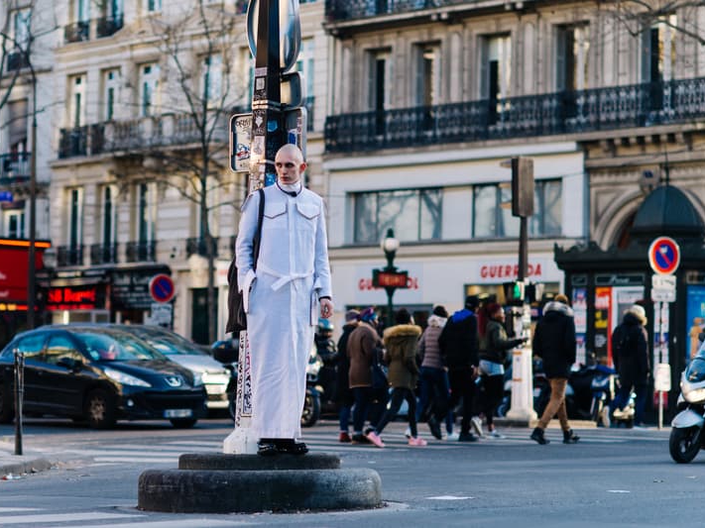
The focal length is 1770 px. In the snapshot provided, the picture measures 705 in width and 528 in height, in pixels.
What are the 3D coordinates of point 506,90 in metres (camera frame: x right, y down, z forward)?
(3.80, -4.29, 43.59)

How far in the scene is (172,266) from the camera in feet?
169

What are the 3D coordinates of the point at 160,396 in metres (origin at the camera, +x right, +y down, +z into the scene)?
(-2.79, 1.93, 25.58)

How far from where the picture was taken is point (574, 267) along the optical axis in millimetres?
30985

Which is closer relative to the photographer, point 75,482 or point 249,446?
point 249,446

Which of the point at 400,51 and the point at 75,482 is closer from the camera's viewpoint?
the point at 75,482

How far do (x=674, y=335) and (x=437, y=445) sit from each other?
28.6 feet

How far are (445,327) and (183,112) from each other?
82.1ft

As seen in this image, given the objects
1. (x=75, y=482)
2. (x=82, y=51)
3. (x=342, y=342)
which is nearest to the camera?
(x=75, y=482)

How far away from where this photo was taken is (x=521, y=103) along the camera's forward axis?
140ft

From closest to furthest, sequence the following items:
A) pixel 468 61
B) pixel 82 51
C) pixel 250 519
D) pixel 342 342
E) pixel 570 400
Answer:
pixel 250 519
pixel 342 342
pixel 570 400
pixel 468 61
pixel 82 51

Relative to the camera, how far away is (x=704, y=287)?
29.2 m

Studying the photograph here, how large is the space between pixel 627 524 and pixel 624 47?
1240 inches

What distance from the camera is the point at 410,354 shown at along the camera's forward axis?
70.5 feet

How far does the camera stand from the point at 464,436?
22344 mm

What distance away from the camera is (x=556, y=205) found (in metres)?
41.8

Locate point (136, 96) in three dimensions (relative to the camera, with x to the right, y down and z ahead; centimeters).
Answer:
(-647, -502, 5284)

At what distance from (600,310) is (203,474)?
20576mm

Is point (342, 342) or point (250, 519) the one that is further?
point (342, 342)

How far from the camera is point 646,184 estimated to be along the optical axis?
130ft

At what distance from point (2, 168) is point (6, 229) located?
197cm

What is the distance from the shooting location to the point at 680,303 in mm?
28970

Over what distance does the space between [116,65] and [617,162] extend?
63.1ft
